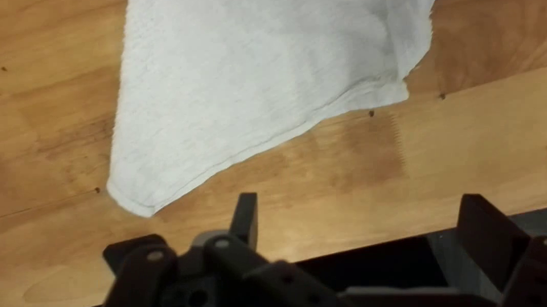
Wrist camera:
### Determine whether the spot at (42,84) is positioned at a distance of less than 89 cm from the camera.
yes

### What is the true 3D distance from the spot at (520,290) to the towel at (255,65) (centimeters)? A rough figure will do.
approx 28 cm

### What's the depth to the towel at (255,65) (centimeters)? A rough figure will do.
It's 34 cm away.

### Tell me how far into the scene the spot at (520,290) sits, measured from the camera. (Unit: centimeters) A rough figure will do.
Estimated at 9 cm.

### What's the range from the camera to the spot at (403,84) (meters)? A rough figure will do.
0.33 m, roughly.

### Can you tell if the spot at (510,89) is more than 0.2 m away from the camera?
yes

